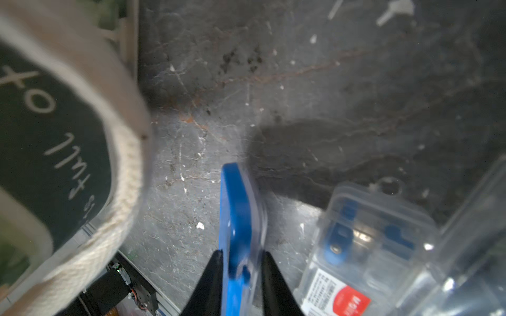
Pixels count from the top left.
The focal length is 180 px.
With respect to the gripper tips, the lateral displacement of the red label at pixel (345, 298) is 6cm to the right.
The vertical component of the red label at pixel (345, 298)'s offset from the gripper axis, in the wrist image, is 2cm down.
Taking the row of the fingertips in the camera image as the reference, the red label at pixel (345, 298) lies below it.
